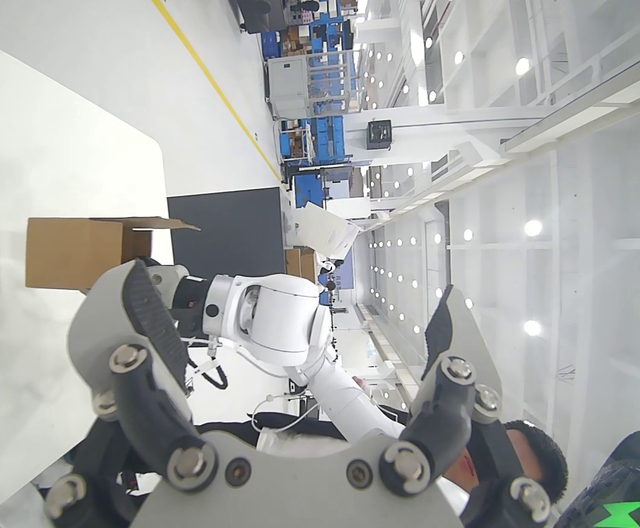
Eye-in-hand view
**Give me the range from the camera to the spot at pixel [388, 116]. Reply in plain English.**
The spot at pixel [388, 116] appears at a camera distance of 16.9 feet.

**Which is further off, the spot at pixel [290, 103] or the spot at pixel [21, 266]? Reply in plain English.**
Of the spot at pixel [290, 103] and the spot at pixel [21, 266], the more remote from the camera is the spot at pixel [290, 103].

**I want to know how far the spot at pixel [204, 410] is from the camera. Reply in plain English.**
The depth at the spot at pixel [204, 410] is 7.6 feet.

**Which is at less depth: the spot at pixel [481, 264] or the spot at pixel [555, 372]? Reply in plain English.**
In the depth comparison of the spot at pixel [481, 264] and the spot at pixel [555, 372], the closer one is the spot at pixel [555, 372].

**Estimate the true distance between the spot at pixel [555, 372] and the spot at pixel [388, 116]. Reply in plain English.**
Between the spot at pixel [555, 372] and the spot at pixel [388, 116], the distance is 15.6 feet.

